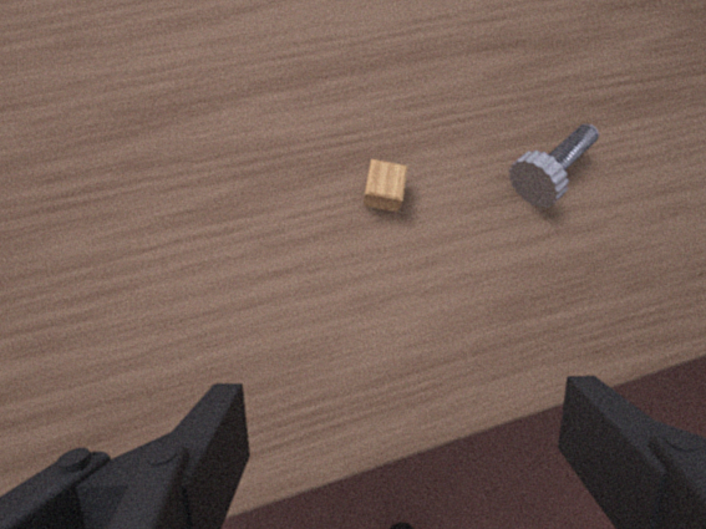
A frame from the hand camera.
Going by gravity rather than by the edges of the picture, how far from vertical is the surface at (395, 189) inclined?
88 deg
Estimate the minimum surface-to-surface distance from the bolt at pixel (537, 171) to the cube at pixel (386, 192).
7.2 centimeters
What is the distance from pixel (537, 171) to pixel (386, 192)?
9.7 centimeters
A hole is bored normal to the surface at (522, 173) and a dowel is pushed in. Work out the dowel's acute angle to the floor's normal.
90 deg
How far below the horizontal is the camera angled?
78 deg
